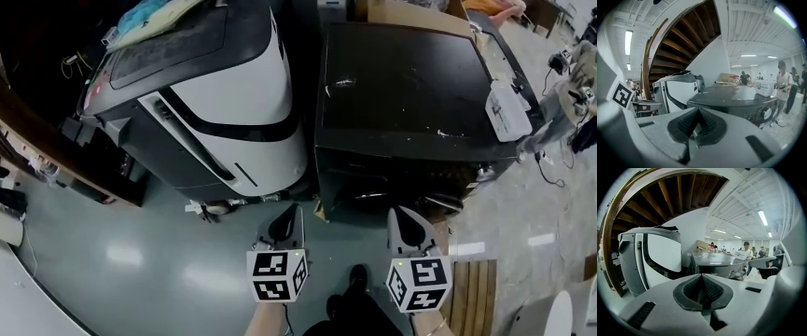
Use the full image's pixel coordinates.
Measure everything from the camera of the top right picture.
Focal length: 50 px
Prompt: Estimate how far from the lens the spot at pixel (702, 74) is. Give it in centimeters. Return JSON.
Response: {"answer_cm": 168.9}

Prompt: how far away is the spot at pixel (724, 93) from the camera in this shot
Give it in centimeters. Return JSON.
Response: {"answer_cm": 38.3}

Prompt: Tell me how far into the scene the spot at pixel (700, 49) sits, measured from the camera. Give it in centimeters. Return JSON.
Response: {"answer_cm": 151.6}

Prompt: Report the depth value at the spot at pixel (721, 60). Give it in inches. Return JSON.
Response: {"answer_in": 58.8}

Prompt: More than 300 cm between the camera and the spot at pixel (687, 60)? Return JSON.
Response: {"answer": false}

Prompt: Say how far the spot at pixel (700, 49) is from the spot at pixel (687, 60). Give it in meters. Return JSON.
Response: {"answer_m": 0.601}

